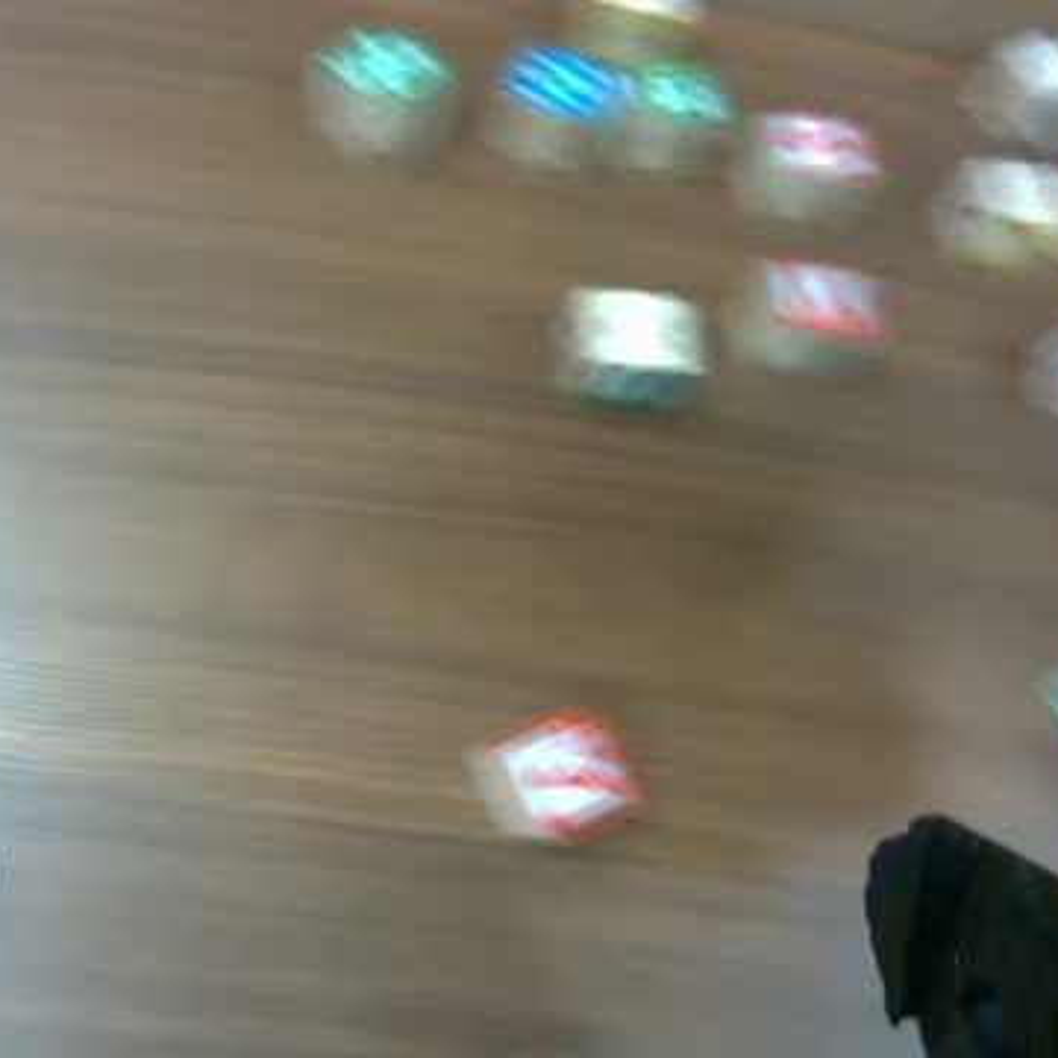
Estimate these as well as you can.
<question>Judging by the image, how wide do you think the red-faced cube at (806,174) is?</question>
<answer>43 mm</answer>
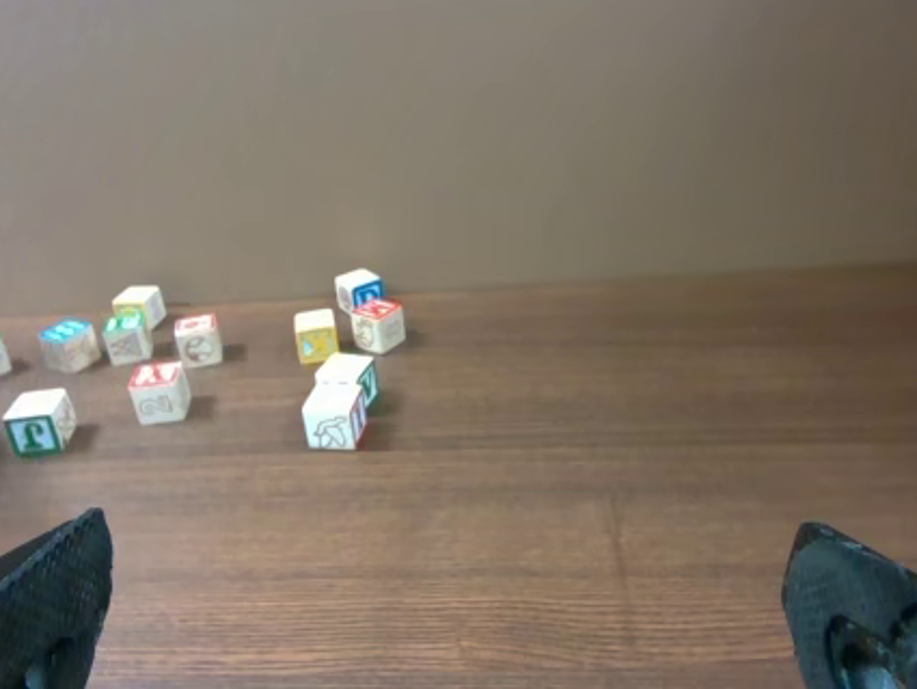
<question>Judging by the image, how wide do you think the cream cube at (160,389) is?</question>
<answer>37 mm</answer>
